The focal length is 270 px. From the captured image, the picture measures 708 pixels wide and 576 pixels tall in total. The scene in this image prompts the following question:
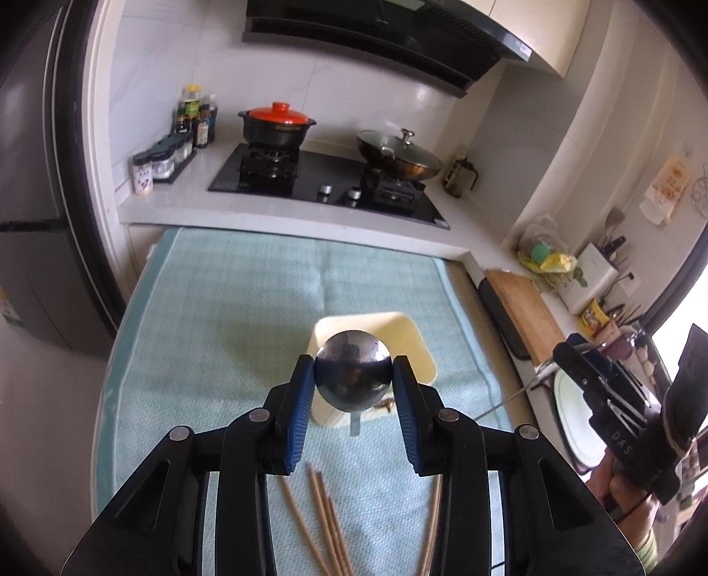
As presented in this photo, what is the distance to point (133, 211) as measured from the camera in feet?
1.718

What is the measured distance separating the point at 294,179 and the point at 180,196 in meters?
0.360

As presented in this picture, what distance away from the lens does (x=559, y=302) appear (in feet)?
2.668

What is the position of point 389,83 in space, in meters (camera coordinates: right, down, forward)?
(0.153, -0.862, 0.874)

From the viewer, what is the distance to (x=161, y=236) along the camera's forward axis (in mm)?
555

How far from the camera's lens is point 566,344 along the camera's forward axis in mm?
160

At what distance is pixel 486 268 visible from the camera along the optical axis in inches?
28.90

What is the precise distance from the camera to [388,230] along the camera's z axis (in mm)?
737

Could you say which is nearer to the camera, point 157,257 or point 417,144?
point 157,257

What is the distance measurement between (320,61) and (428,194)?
71.0 centimetres

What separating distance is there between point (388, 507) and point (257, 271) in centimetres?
52.6

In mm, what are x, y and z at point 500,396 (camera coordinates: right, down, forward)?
(338, 234, 528)

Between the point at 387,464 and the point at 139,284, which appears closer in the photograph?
the point at 387,464

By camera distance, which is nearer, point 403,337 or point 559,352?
point 559,352

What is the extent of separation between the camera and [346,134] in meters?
1.032

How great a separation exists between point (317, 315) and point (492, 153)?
1.035 metres

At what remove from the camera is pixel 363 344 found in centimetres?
13.4
